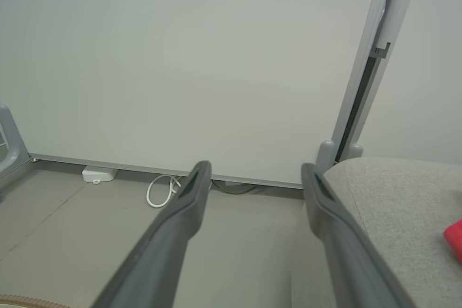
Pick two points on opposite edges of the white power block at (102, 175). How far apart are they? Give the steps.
True span ≈ 9.9 cm
Endpoints: (82, 173), (114, 177)
Apparent span = √((114 − 82)² + (177 − 173)²) = 32 px
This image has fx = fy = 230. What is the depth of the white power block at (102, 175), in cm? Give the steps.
Distance = focal length × true span ÷ apparent span = 230 × 9.9 ÷ 32 = 71.2 cm
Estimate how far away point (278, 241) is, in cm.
62.6
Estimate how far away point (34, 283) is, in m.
0.46
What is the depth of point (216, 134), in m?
0.65
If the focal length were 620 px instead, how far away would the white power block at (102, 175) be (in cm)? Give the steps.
Distance = focal length × true span ÷ apparent span = 620 × 9.9 ÷ 32 = 191.8 cm
